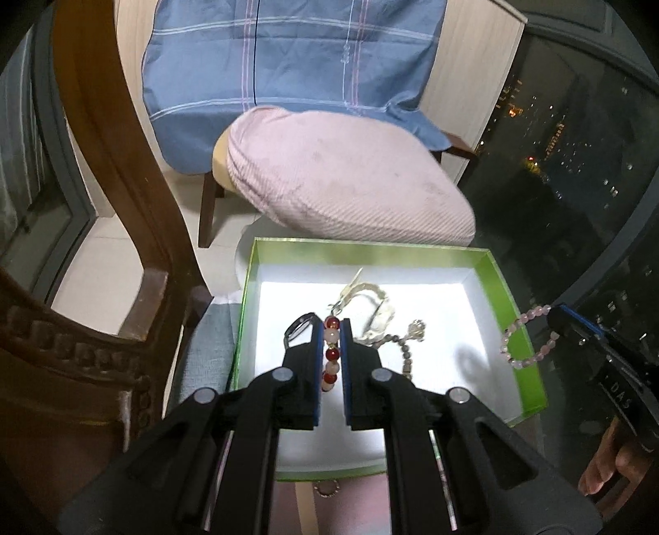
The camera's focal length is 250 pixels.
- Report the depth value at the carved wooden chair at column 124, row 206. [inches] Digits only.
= 4.7
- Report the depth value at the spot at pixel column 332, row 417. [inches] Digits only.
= 7.8
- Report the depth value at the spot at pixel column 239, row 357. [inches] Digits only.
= 6.3
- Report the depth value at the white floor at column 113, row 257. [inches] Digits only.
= 27.3
